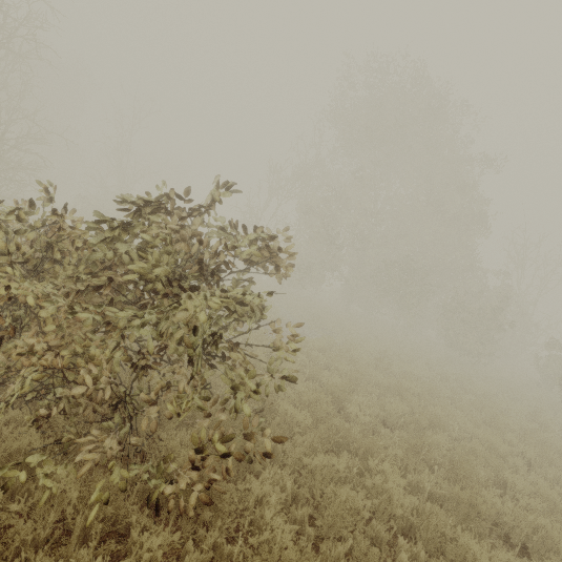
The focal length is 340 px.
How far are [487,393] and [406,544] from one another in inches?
489

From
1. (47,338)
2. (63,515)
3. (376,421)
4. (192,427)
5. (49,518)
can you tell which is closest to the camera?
(49,518)

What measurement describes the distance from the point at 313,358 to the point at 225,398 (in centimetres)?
717

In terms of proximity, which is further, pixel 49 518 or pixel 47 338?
pixel 47 338

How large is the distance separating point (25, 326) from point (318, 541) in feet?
15.3

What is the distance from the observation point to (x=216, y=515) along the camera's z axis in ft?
12.3

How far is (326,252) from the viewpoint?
2165 cm

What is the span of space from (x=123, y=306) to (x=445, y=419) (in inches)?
345

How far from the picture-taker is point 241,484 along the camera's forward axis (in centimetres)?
465

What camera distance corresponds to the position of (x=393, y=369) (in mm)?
13046

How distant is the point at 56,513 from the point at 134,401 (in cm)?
125

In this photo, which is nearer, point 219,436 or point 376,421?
point 219,436

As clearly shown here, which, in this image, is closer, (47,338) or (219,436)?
(219,436)

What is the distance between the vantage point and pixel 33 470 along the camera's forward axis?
387 cm

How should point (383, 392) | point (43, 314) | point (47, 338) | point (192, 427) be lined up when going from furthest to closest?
point (383, 392) → point (192, 427) → point (43, 314) → point (47, 338)

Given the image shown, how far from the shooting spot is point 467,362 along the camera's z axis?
2169 centimetres

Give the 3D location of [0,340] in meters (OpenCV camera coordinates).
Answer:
(-2.51, 0.54, 3.11)

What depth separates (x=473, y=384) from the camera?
46.0ft

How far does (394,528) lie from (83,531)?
3834mm

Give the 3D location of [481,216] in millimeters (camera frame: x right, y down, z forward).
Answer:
(12628, -4015, 20661)

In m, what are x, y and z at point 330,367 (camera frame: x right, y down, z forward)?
(1.68, 2.89, 11.18)

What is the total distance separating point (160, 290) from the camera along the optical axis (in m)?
3.82

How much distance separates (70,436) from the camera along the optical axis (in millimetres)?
3720
